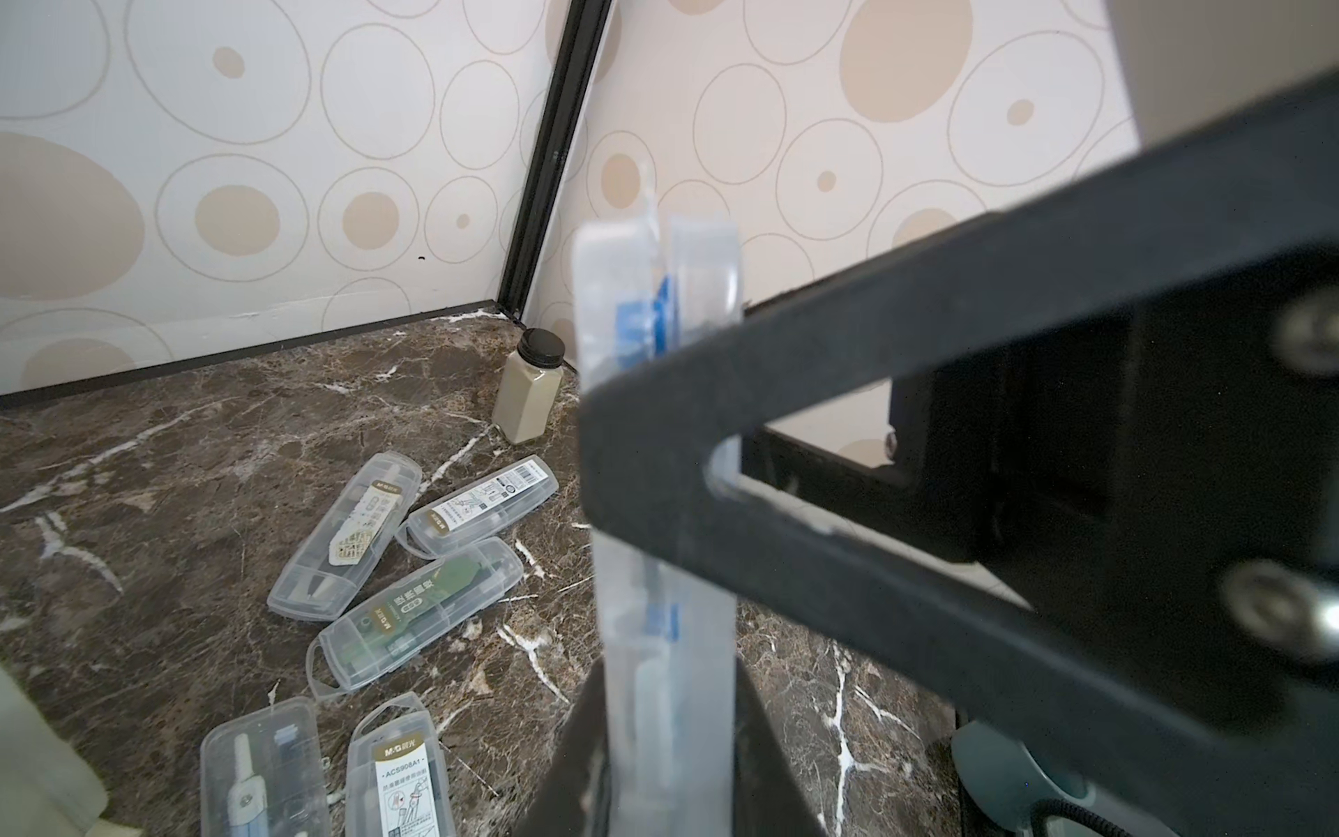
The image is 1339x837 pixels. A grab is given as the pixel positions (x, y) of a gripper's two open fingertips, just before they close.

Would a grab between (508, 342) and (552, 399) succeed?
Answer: Yes

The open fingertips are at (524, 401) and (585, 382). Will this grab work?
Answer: No

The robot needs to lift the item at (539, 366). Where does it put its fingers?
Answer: [[504, 345], [566, 396]]

